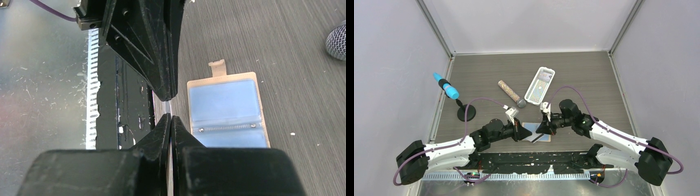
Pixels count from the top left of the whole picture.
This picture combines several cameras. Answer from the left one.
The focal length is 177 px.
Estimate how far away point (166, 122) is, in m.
0.120
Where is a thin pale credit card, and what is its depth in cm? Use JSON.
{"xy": [168, 108], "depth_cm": 28.5}
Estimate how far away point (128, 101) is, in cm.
31.1
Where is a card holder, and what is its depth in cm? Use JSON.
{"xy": [226, 106], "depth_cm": 25.6}
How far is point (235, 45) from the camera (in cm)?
28.1
